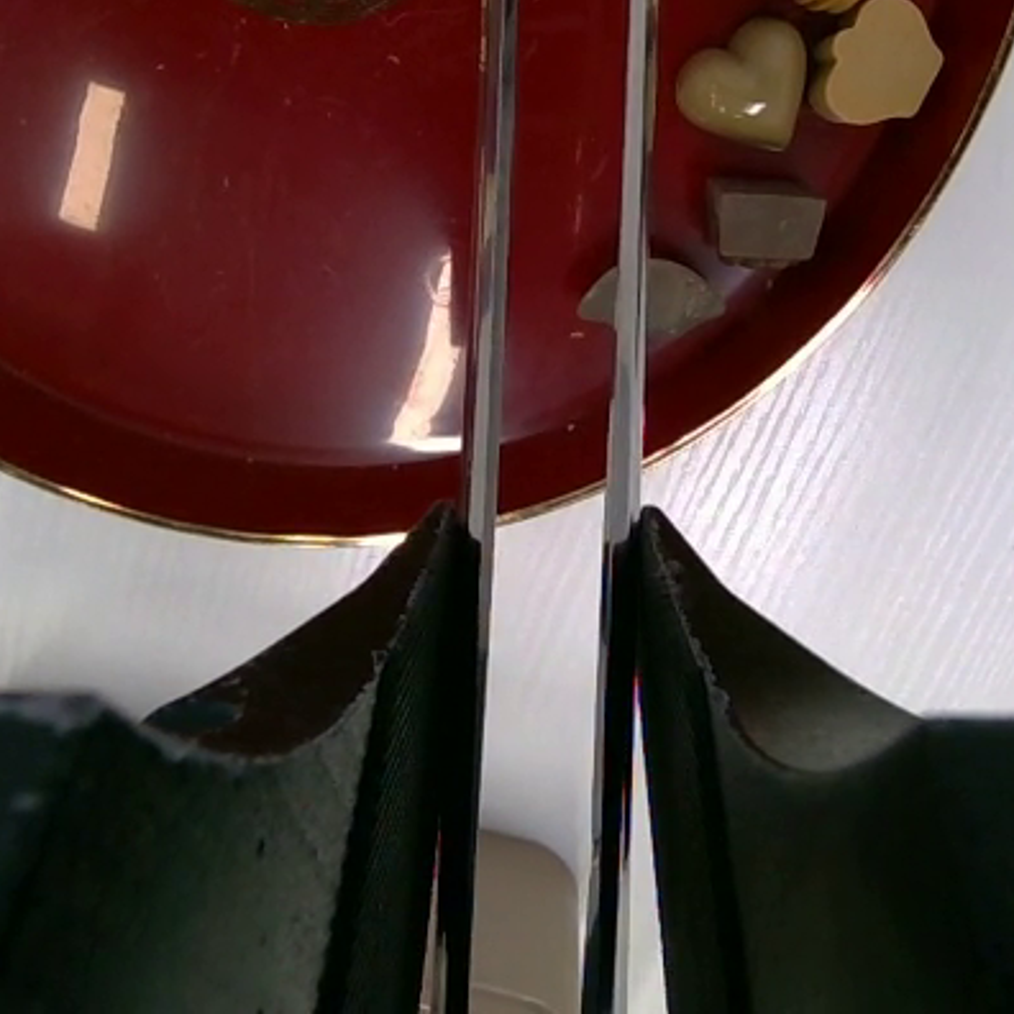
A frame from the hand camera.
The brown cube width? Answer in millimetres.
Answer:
About 23 millimetres
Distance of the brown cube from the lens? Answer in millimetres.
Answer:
About 215 millimetres
